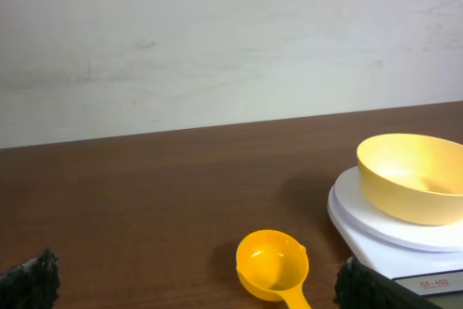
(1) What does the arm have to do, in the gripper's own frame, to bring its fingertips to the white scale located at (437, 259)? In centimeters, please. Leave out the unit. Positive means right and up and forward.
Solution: (21.1, -11.9, 13.3)
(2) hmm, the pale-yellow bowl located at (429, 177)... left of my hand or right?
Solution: right
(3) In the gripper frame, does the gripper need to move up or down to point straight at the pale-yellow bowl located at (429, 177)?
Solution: down
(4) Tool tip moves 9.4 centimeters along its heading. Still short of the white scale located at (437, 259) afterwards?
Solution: yes
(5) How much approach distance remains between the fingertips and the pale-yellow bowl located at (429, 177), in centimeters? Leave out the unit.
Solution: 22.7
